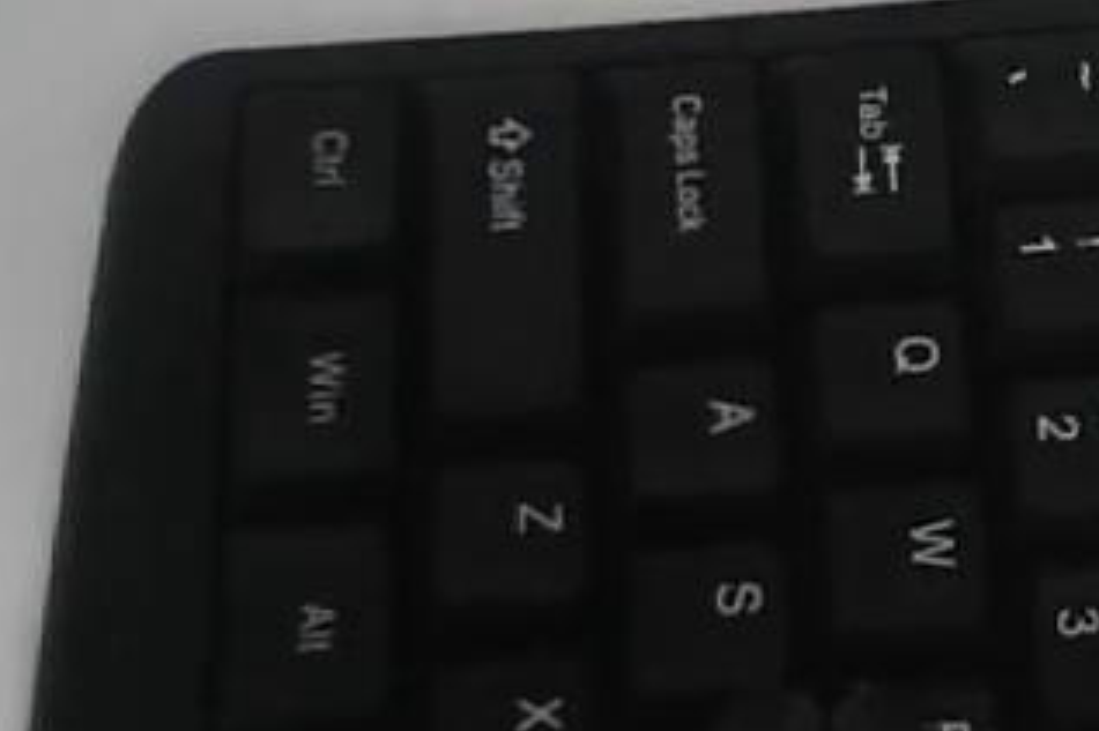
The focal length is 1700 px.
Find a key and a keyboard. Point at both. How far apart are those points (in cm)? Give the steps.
Key: pixel (507, 157), depth ≈ 17.6 cm
Keyboard: pixel (993, 355), depth ≈ 16.9 cm
Offset in the image plane ≈ 5.3 cm
Depth offset = 17.6 - 16.9 = 0.7 cm
Total distance = √(offset in the image plane² + depth offset²) = √(5.3² + 0.7²) = 5.3 cm
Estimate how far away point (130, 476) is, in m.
0.17
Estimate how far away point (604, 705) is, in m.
0.16
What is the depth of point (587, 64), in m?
0.18
